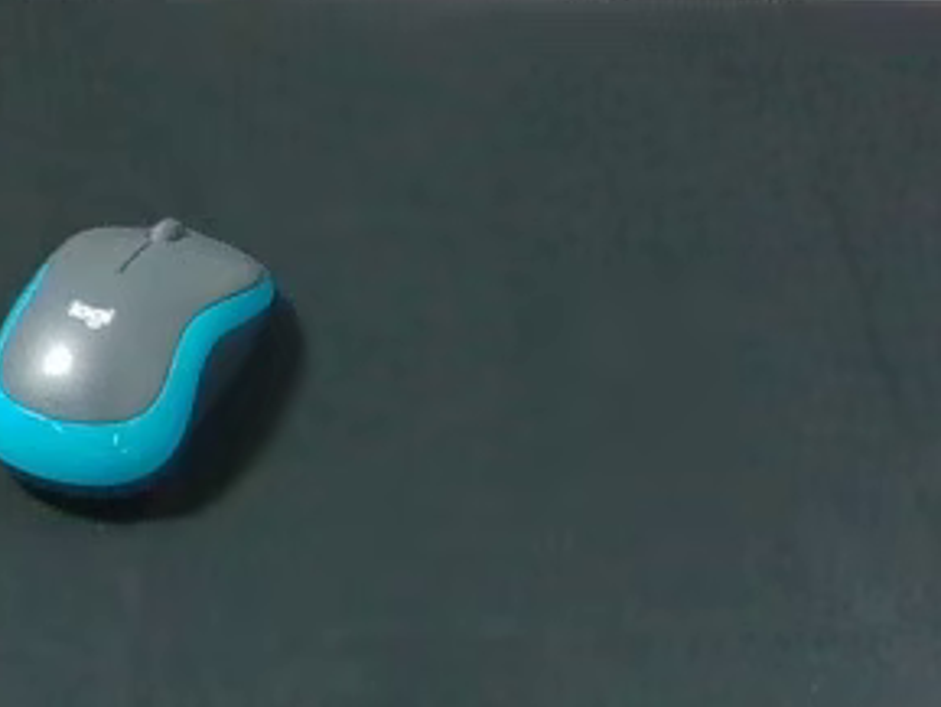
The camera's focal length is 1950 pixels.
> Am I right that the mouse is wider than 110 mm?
nope
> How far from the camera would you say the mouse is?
490 mm
